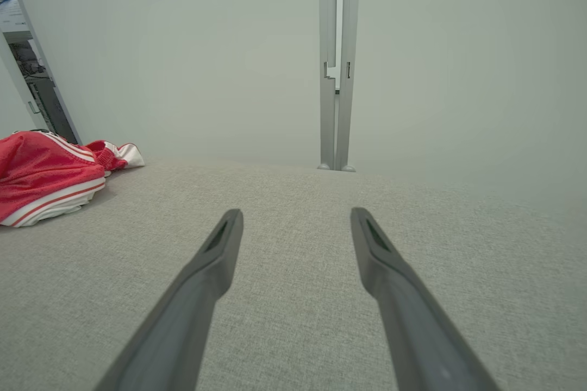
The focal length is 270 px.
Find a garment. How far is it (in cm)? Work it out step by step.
Location: (20, 174)
Edge pixels: (21, 131), (45, 219)
Size in pixels = sqrt((45 - 21)^2 + (219 - 131)^2) = 91 px
True size ≈ 11.6 cm
Distance from the camera = focal length * true size / size in pixels = 270 * 11.6 / 91 = 34.4 cm
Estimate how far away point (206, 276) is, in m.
0.078
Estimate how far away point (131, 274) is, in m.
0.260
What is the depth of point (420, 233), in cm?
28.1
